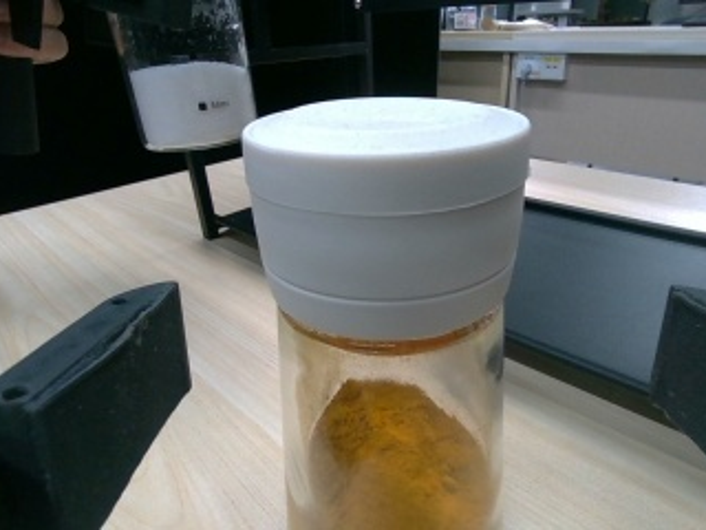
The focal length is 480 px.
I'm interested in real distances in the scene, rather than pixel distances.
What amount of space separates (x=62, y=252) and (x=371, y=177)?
40.8 cm

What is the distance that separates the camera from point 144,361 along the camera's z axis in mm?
77

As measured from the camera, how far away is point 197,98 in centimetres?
26.7

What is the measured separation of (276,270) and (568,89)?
172.4 cm

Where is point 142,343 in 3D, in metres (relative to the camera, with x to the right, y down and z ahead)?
(-0.033, 0.012, 0.076)

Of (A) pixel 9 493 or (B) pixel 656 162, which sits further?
(B) pixel 656 162

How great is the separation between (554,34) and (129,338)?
5.701 ft

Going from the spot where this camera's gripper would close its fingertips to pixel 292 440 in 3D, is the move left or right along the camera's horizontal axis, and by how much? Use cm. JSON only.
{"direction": "left", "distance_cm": 2.8}

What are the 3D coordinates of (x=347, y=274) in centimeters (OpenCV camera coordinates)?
(-0.1, 0.2, 8.6)

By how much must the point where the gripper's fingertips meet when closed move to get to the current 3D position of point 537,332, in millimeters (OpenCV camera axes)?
(86, 30, 143)

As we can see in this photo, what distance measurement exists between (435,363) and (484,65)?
5.966 feet

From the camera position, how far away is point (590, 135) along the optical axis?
1558mm

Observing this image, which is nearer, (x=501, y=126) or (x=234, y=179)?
(x=501, y=126)

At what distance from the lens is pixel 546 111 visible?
1628mm

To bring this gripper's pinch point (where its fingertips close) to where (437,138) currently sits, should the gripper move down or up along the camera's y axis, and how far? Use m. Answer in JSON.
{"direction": "up", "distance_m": 0.028}

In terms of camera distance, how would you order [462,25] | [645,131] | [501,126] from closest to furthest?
1. [501,126]
2. [645,131]
3. [462,25]

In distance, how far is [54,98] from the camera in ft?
3.17

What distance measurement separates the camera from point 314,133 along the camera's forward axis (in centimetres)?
8.7

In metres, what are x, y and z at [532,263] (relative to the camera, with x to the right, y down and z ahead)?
(0.122, -0.001, 0.321)

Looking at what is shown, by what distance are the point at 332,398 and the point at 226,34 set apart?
0.774 ft

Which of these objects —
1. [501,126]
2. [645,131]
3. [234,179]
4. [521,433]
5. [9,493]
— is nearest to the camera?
[9,493]

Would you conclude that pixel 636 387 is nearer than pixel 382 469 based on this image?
No

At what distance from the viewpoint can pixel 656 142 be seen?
1.44m

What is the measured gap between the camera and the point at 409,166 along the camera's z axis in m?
0.08

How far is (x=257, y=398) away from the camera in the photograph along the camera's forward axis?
9.22 inches

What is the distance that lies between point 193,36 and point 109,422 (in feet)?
0.80

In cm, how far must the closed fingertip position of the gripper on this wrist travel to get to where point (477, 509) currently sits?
5.8
